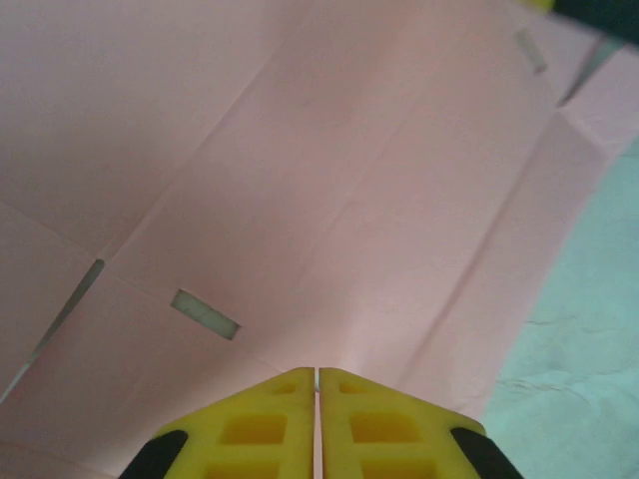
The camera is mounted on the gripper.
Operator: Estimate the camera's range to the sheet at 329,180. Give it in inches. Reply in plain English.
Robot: The sheet at 329,180 appears at a camera distance of 4.6 in.
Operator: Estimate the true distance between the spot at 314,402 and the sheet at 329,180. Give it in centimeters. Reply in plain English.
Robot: The 3D distance between the spot at 314,402 and the sheet at 329,180 comes to 6.6 cm.
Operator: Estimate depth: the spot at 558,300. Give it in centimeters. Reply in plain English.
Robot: In camera coordinates, the spot at 558,300 has a depth of 18.4 cm.
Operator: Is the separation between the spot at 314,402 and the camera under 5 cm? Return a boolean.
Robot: False
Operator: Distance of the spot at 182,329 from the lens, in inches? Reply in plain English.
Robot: From where the picture was taken, the spot at 182,329 is about 4.0 in away.
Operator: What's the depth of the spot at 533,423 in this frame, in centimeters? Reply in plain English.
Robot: From the viewpoint of this photo, the spot at 533,423 is 18.8 cm away.
